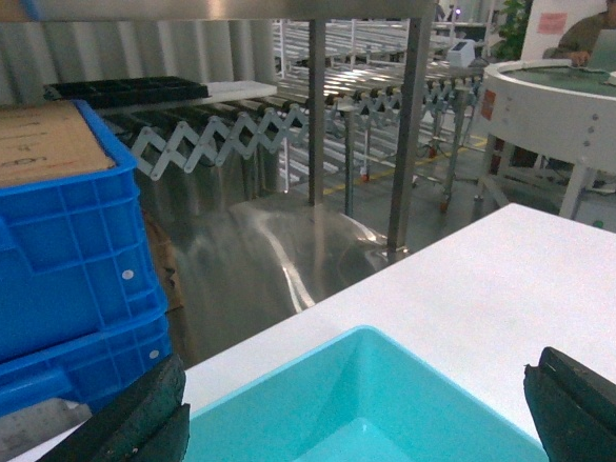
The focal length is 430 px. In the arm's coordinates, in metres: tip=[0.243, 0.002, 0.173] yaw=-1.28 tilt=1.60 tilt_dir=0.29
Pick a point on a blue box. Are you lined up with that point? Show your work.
Blue box: pixel (368, 432)
Spot straight below the gripper: below the picture
Error right in the picture ≈ 0.031 m
Error up in the picture ≈ 0.180 m
Picture right, in the arm's axes = (cos(yaw), sin(yaw)) = (cos(-1.28), sin(-1.28)) = (0.287, -0.958)
Picture up, in the arm's axes = (-sin(yaw), cos(yaw)) = (0.958, 0.287)
Move = error right · picture right + error up · picture up = 0.031 · (0.287, -0.958) + 0.180 · (0.958, 0.287) = (0.181, 0.022) m
Target = tip + move = (0.243, 0.002) + (0.181, 0.022) = (0.424, 0.024) m
Length of the move = √(0.181² + 0.022²) = 0.182 m
Lined up (within 0.02 m)? 0.182 ≥ 0.02, so no
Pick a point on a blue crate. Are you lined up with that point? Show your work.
Blue crate: pixel (52, 264)
Spot straight below the gripper: below the picture
Error right in the picture ≈ -0.251 m
Error up in the picture ≈ 0.257 m
Picture right, in the arm's axes = (cos(yaw), sin(yaw)) = (cos(-1.28), sin(-1.28)) = (0.287, -0.958)
Picture up, in the arm's axes = (-sin(yaw), cos(yaw)) = (0.958, 0.287)
Move = error right · picture right + error up · picture up = -0.251 · (0.287, -0.958) + 0.257 · (0.958, 0.287) = (0.174, 0.314) m
Target = tip + move = (0.243, 0.002) + (0.174, 0.314) = (0.417, 0.316) m
Length of the move = √(0.174² + 0.314²) = 0.359 m
Lined up (within 0.02 m)? 0.359 ≥ 0.02, so no
